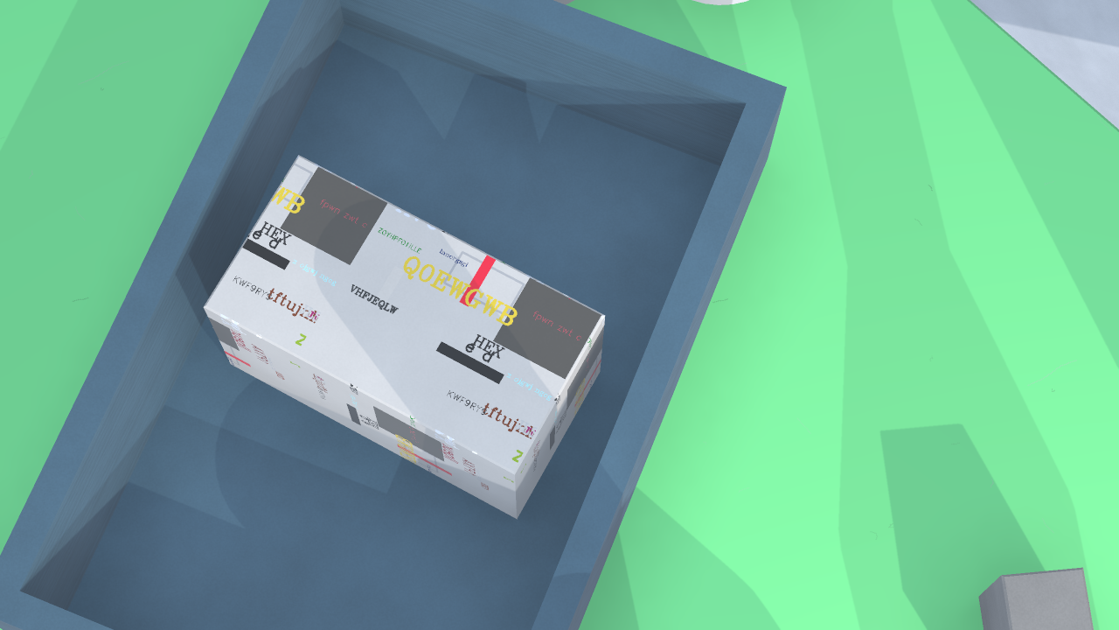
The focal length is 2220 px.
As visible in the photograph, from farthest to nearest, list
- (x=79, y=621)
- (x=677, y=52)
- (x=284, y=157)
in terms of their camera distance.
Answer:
(x=284, y=157) → (x=677, y=52) → (x=79, y=621)

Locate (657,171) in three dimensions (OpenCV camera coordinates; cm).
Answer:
(4.1, -6.0, 92.4)

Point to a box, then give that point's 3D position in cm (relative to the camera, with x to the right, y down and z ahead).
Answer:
(407,335), at (-5.6, 0.8, 82.0)

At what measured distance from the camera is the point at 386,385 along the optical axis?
2.673 ft

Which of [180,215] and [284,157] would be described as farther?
[284,157]

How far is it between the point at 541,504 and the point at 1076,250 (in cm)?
24.6

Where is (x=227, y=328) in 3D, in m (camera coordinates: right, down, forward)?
(-0.125, 0.005, 0.836)

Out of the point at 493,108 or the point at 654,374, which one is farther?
the point at 493,108

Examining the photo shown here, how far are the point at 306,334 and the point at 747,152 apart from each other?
7.17 inches

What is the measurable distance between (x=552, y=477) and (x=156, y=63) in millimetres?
246

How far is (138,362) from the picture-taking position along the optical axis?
834mm

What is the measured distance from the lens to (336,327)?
2.694 feet

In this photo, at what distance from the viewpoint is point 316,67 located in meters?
0.926

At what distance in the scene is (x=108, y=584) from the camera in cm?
87.0

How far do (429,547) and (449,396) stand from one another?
0.290 feet

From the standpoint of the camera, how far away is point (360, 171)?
92.3cm

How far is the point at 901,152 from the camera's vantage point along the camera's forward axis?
3.053 feet

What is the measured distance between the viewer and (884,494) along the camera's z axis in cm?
88.7
